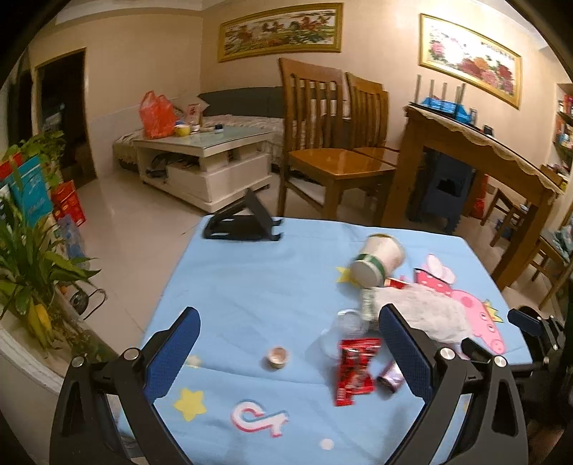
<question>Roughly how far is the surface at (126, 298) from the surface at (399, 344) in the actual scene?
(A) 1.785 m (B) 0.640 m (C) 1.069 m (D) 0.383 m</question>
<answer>C</answer>
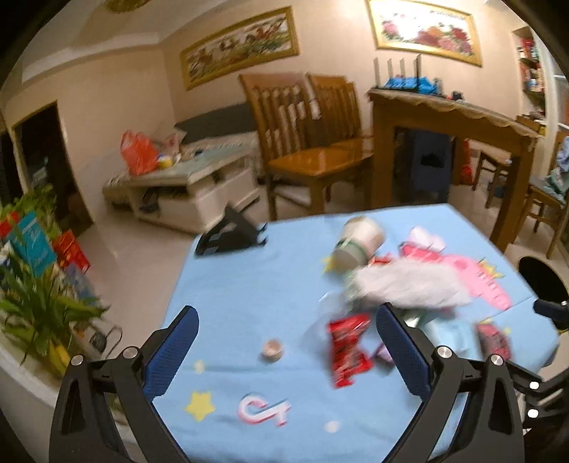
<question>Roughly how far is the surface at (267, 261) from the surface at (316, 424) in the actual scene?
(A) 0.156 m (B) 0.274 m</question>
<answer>B</answer>
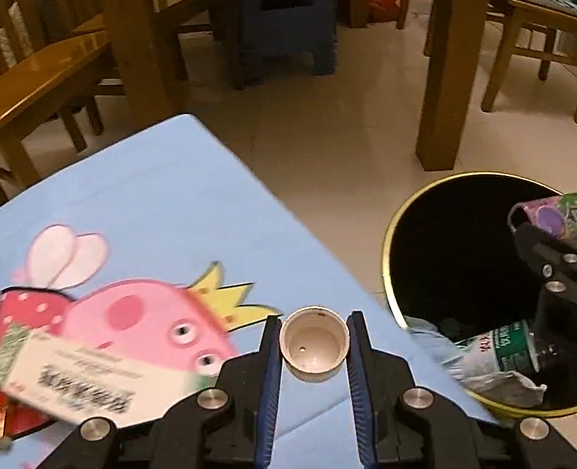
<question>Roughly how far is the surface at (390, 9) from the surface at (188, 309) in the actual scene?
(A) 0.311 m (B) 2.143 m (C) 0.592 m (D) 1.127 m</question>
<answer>B</answer>
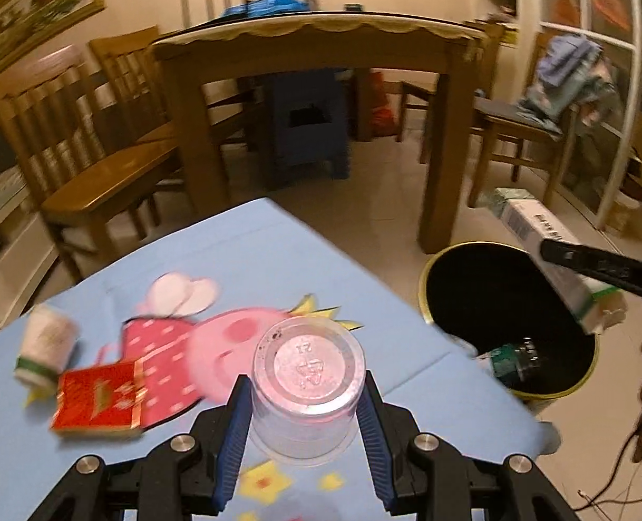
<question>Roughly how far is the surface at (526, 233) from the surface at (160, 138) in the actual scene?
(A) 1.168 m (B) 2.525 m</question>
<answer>A</answer>
